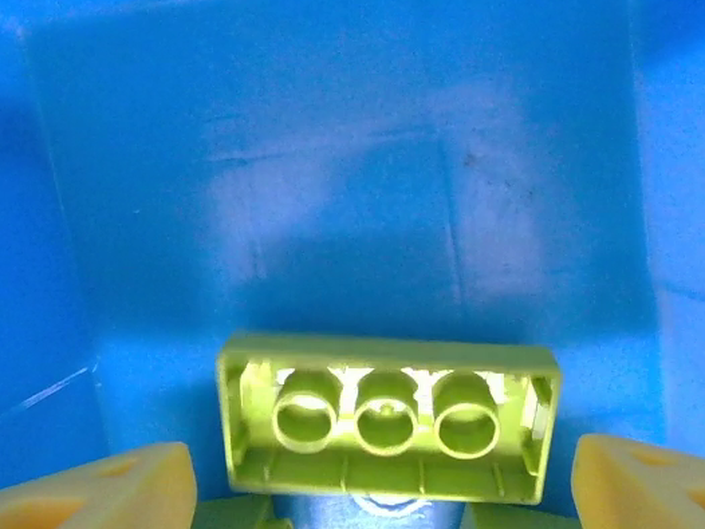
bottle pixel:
Bottle not found.
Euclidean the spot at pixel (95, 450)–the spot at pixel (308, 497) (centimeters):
5.1
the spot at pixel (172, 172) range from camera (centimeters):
11.6
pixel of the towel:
Towel not found.
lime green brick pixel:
(389, 414)
